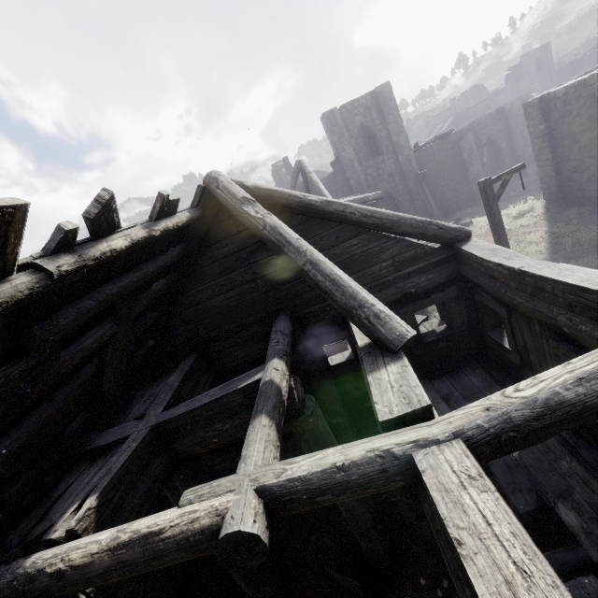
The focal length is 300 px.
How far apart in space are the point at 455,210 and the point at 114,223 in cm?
2962

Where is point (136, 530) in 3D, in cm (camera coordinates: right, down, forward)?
(-148, 211, 272)

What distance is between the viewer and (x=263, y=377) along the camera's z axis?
14.2 ft

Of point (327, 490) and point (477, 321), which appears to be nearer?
point (327, 490)

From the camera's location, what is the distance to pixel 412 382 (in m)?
3.05

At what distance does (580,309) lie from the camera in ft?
11.5

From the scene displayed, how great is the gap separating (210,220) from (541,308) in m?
5.83

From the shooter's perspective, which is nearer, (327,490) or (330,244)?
(327,490)

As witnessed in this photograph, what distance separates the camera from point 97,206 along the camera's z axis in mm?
2936

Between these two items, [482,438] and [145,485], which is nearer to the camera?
[482,438]

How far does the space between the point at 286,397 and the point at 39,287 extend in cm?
297

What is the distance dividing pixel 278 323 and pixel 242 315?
3.88 ft

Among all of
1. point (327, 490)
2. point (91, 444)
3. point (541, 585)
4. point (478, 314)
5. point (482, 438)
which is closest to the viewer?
point (541, 585)

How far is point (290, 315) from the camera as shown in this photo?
6.70 metres

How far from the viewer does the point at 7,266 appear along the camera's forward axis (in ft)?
7.21

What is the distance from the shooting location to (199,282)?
22.0 feet

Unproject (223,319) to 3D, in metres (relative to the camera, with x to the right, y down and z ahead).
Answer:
(-1.75, 0.47, 6.96)

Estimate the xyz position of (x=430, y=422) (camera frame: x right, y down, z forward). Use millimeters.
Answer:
(1102, 1039, 2510)

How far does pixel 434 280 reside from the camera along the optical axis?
656 cm

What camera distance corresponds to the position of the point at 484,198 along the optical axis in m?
9.92

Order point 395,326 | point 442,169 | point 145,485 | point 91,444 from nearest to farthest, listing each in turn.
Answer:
point 395,326 → point 145,485 → point 91,444 → point 442,169

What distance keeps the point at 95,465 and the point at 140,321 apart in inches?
96.0

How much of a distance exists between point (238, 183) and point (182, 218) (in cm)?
149
